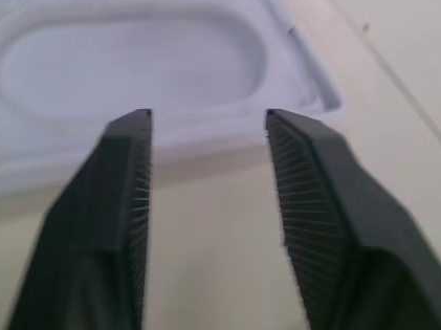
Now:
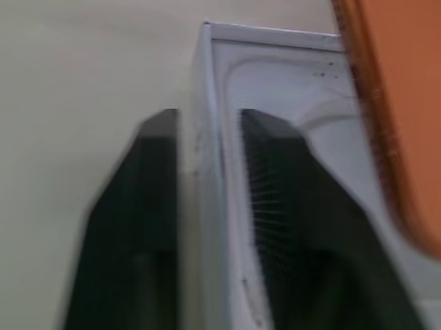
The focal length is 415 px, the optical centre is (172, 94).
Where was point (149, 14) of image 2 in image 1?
out of view
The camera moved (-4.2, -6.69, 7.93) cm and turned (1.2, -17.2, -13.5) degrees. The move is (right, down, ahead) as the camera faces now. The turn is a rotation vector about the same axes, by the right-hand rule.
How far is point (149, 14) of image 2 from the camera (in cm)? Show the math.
Match in image 1: out of view, so can't triangulate
Estimated depth: about 15.6 cm
